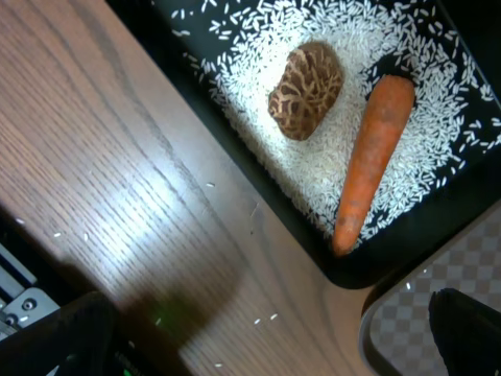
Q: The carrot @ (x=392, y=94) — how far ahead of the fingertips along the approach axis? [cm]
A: 15.4
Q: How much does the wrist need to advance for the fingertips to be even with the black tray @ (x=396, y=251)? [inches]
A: 5.6
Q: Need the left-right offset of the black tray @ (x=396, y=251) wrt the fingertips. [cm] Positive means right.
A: 9.6
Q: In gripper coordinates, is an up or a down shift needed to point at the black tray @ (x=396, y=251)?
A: down
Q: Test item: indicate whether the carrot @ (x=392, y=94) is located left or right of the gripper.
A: right
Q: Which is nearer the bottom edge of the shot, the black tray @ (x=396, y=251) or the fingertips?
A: the fingertips
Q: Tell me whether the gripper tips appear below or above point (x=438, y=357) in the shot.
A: above
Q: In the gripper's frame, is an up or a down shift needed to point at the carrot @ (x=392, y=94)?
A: up
